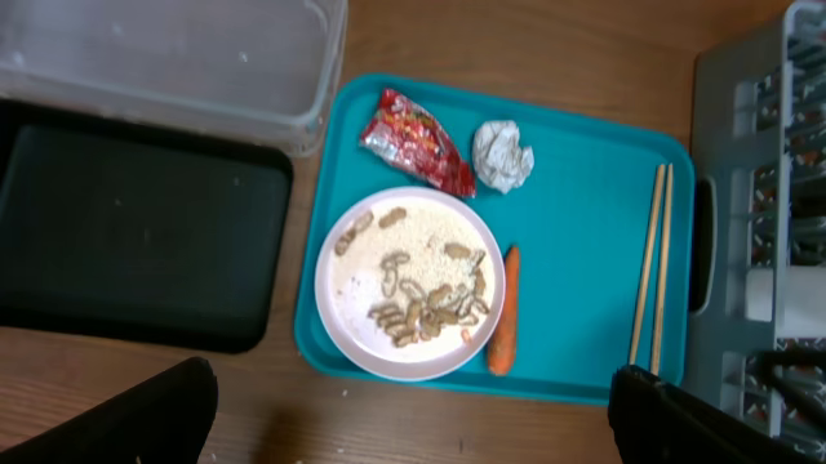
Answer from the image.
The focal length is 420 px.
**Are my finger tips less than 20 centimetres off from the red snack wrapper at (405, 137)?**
no

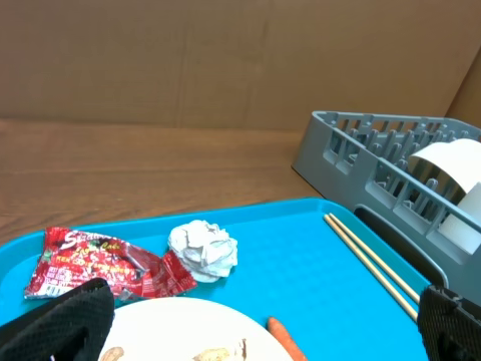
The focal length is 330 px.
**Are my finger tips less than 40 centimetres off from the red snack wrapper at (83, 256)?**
yes

